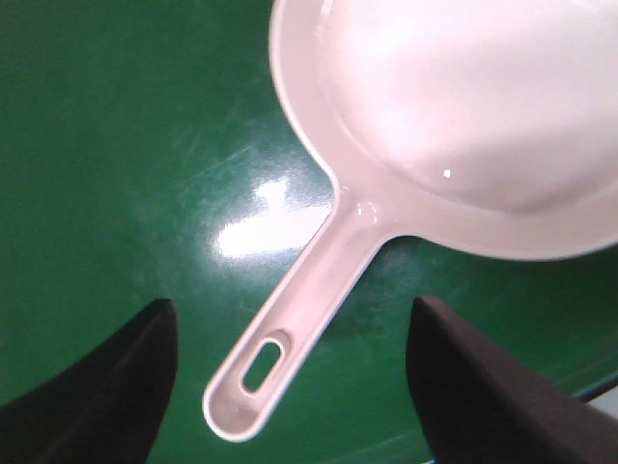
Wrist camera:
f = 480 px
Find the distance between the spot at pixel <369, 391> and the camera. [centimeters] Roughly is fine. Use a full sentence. The range from the camera to the spot at pixel <369, 391> is 30 centimetres.
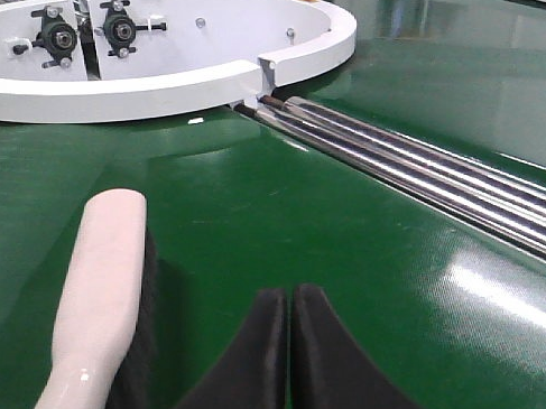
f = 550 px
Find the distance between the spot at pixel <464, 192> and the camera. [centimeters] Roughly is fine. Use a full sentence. The range from the camera to the spot at pixel <464, 192> is 47 centimetres.
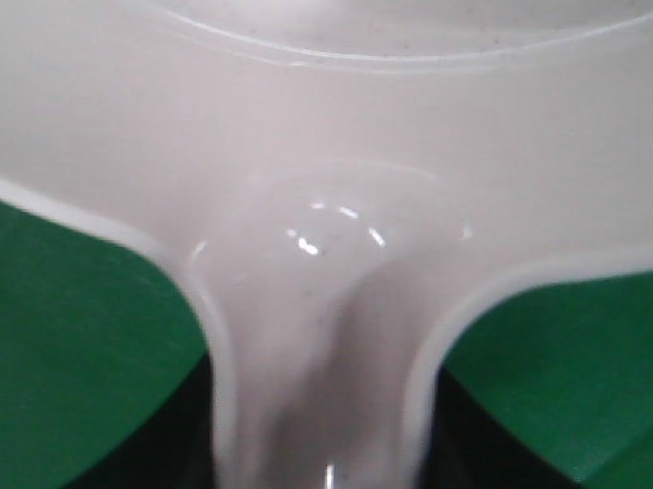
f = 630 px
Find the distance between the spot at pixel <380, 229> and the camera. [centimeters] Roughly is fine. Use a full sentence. The range from the camera to the spot at pixel <380, 229> is 11 centimetres.
